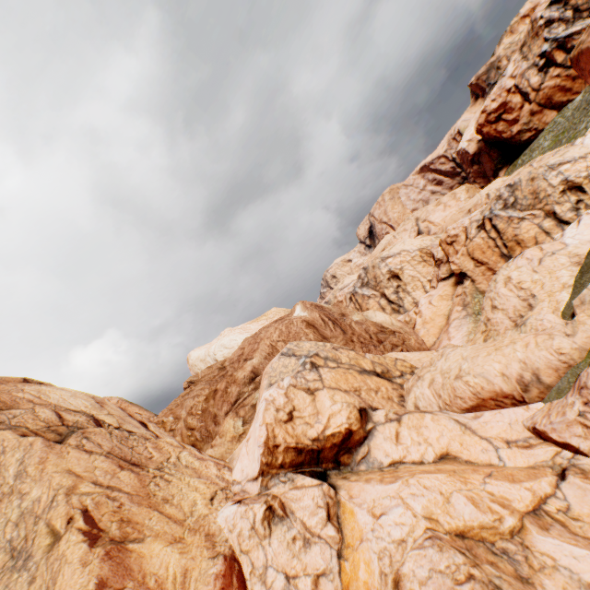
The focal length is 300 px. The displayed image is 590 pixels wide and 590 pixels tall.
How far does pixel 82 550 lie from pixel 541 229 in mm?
31898

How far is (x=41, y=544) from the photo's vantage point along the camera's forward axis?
24.2 ft

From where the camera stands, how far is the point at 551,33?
4700 cm

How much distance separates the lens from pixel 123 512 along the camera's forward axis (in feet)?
29.9

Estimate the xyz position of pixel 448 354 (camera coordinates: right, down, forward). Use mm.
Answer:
(7146, 2768, 13734)

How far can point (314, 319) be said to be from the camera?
22.9 m

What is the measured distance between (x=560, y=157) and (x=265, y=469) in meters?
31.5

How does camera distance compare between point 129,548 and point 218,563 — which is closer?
point 129,548

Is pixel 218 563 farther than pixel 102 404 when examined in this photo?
No

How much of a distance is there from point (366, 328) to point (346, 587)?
18.2m

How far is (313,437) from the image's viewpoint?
11.7 m

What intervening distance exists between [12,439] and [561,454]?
58.6 ft

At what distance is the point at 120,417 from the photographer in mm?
17203

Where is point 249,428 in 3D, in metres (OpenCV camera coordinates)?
(-2.46, 7.19, 15.92)

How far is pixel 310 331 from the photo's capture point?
70.7 ft

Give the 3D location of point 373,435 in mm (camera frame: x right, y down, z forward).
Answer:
(3171, 5655, 11867)

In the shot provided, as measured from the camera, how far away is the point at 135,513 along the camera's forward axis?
9.31m

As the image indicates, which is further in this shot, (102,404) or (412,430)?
(102,404)

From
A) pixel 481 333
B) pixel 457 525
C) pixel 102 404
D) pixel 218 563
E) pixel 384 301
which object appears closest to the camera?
pixel 457 525

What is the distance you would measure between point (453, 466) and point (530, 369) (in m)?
4.18

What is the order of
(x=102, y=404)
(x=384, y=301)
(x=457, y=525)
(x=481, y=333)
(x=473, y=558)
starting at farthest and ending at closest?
(x=384, y=301) → (x=102, y=404) → (x=481, y=333) → (x=457, y=525) → (x=473, y=558)

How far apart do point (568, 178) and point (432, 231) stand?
39.2 metres

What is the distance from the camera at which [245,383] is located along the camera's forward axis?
19.5 metres
